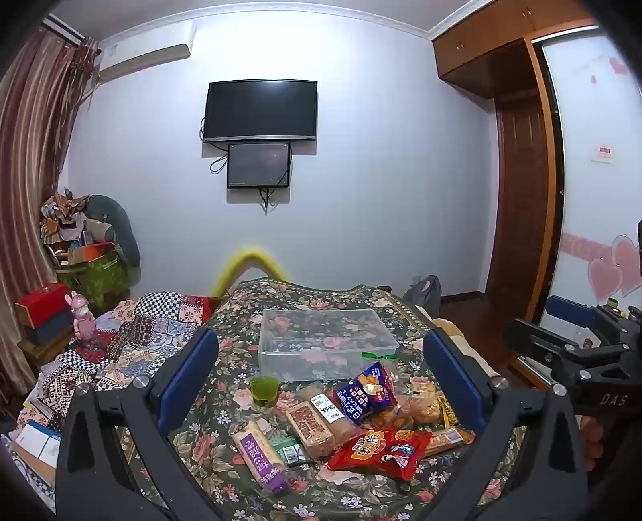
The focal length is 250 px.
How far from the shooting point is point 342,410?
1.072 feet

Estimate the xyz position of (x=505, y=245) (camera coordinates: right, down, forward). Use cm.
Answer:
(166.0, -11.8, 177.3)

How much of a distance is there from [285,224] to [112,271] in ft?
4.11

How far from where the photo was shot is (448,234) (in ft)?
6.20

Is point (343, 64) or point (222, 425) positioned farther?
point (343, 64)

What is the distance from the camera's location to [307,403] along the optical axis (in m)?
0.30

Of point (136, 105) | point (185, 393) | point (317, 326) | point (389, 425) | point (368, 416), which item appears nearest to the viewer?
point (185, 393)

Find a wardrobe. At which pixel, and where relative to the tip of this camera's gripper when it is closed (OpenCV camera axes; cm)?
[522,180], offset (170.9, -70.4, 137.5)

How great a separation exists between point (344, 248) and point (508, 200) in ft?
5.16

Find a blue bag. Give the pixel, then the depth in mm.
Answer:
[367, 392], 321 mm

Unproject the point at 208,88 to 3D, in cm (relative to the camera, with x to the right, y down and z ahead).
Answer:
(-77.2, -115.9, 124.7)

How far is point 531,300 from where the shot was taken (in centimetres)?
96.5

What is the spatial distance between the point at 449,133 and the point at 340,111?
0.95m

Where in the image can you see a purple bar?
[259, 450]

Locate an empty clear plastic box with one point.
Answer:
(326, 342)

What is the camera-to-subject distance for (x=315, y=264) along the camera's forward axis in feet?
5.65

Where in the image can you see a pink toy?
(82, 318)

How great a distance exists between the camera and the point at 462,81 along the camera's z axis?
144.0cm

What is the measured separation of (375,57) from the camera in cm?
138.7

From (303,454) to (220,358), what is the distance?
0.907 feet

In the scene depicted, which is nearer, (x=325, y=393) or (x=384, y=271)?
(x=325, y=393)

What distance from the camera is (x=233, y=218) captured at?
60.11 inches

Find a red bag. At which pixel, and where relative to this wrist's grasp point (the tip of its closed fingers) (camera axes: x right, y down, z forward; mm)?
(380, 446), offset (78, 212, 117)
